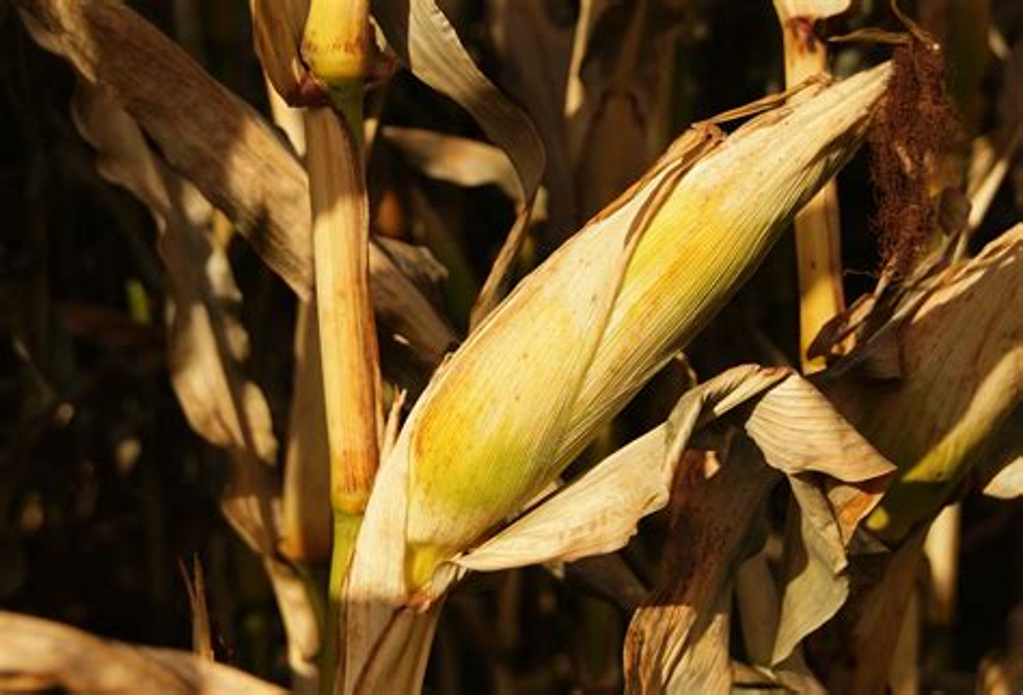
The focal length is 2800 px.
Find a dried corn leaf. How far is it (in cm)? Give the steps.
Location: (195, 316)
Edges: (83, 83), (273, 549)
Apparent size = sqrt((273 - 83)^2 + (549 - 83)^2) = 503 px
Real size: about 21.5 cm
Distance = focal length * real size / apparent size = 2800 * 21.5 / 503 = 119.7 cm
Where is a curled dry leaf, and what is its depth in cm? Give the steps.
Location: (454, 158)
Edges: (383, 132), (519, 182)
Apparent size = sqrt((519 - 383)^2 + (182 - 132)^2) = 145 px
Real size: about 6.9 cm
Distance = focal length * real size / apparent size = 2800 * 6.9 / 145 = 133.2 cm
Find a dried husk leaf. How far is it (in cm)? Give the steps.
Location: (655, 467)
Edges: (434, 588), (831, 411)
Apparent size = sqrt((831 - 434)^2 + (588 - 411)^2) = 435 px
Real size: about 14.8 cm
Distance = focal length * real size / apparent size = 2800 * 14.8 / 435 = 95.3 cm
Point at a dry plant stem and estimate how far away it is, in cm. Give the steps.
Location: (342, 331)
Edges: (329, 672), (333, 111)
Apparent size = sqrt((333 - 329)^2 + (672 - 111)^2) = 561 px
Real size: about 19.0 cm
Distance = focal length * real size / apparent size = 2800 * 19.0 / 561 = 94.8 cm
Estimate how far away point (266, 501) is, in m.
1.207
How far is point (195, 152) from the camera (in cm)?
106.3
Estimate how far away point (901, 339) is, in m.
1.059
